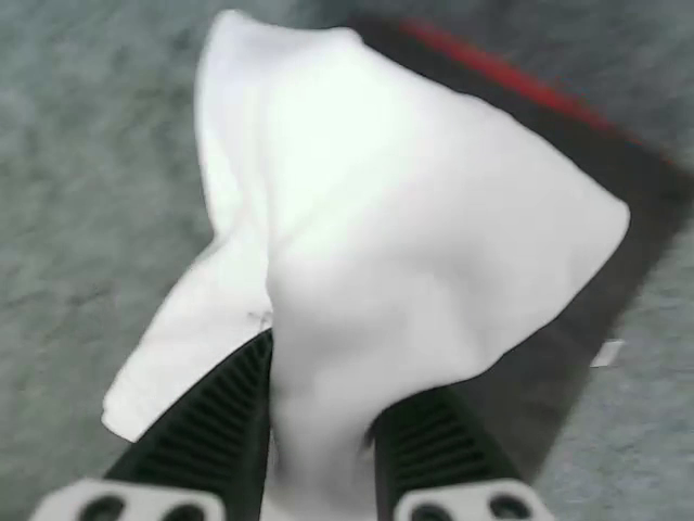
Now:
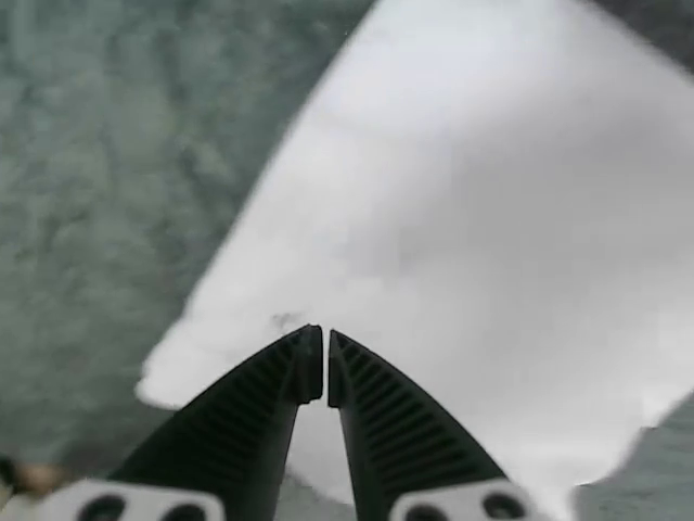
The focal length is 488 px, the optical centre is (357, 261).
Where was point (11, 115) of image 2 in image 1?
[32, 218]
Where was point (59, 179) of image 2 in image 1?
[78, 264]
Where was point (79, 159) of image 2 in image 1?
[94, 243]
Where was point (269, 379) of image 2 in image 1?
on the gripper
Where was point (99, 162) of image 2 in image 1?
[110, 242]
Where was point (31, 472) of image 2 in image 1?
out of view
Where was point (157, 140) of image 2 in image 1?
[156, 215]
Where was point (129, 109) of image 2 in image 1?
[130, 194]
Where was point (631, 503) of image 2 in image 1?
[630, 456]
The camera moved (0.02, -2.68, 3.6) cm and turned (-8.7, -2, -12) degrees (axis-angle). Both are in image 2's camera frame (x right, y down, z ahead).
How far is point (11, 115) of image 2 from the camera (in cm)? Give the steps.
Match in image 1: (32, 218)
Lens distortion: small
Without the rotation = (32, 218) rotated by (8.7, 2, 12) degrees = (69, 77)
Disparity in x = 69 − 11 = 58 px
Pixels from centre = 69 − 357 = -288 px
Depth = (focal length × move right − pixels from centre × move ahead) / disparity = (488 × 0.02 − (-288) × 3.6) / 58 = (9.76 − (-1036.8)) / 58 = 1046.56 / 58 = 18.0 cm
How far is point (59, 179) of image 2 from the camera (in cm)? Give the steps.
Match in image 1: (78, 264)
Lens distortion: small
Without the rotation = (78, 264) rotated by (8.7, 2, 12) degrees = (108, 134)
Disparity in x = 108 − 59 = 49 px
Pixels from centre = 108 − 357 = -249 px
Depth = (focal length × move right − pixels from centre × move ahead) / disparity = (488 × 0.02 − (-249) × 3.6) / 49 = (9.76 − (-896.4)) / 49 = 906.16 / 49 = 18.5 cm
